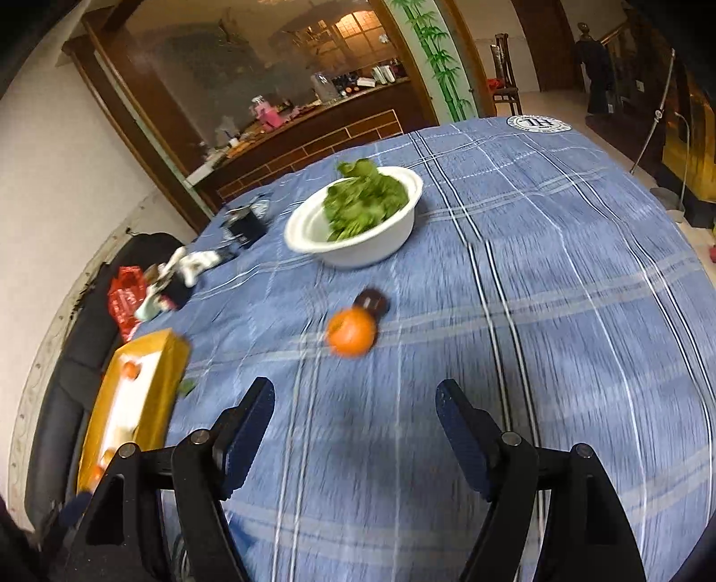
Is the surface at x=513, y=438 in front of the surface at x=580, y=402, as seen from the camera?
1) Yes
2) No
Answer:
1
Could you estimate how much farther the surface at x=324, y=323 is from the camera than the surface at x=234, y=464?
1) 11 inches
2) 7 inches
Answer:
2
how far away is the surface at x=447, y=386 from the camera in this shot
1) 2 inches
2) 3 inches
3) 4 inches
4) 6 inches
Answer:
3
